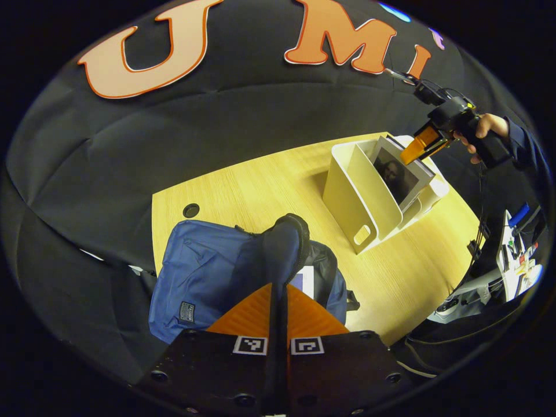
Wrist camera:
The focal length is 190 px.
Work out how far point x=358, y=320 is from the camera's viewpoint.
[A] 59.6cm
[B] 19.3cm
[C] 11.0cm
[D] 33.9cm
D
Work out how far point x=189, y=324 is from the camera's viewpoint.
[A] 24.4cm
[B] 14.6cm
[C] 8.8cm
A
Work out how far point x=195, y=278 is from the camera's viewpoint.
[A] 92.8cm
[B] 45.2cm
[C] 64.8cm
[D] 31.6cm
D
Work out how far point x=403, y=241 is from the camera's viewpoint.
[A] 45.8cm
[B] 30.8cm
[C] 68.2cm
A
Work out how far point x=294, y=106 is from the camera's viewpoint.
[A] 48.1cm
[B] 68.1cm
A
Work out how far point x=390, y=216 is from the camera's viewpoint.
[A] 59.9cm
[B] 16.9cm
[C] 39.3cm
[D] 25.7cm
C
